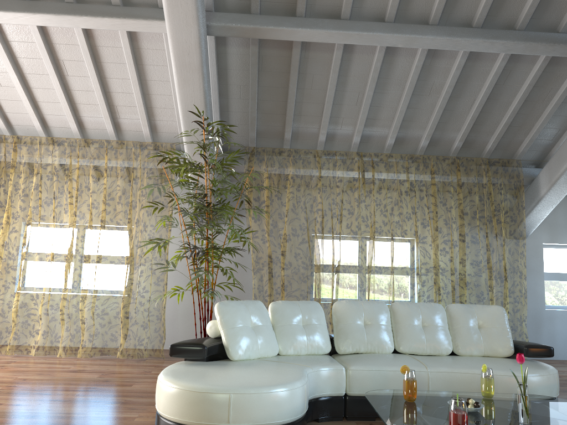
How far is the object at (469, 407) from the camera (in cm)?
254.5
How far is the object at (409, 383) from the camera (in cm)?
270.8
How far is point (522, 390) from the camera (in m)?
2.33
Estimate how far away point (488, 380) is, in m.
2.82
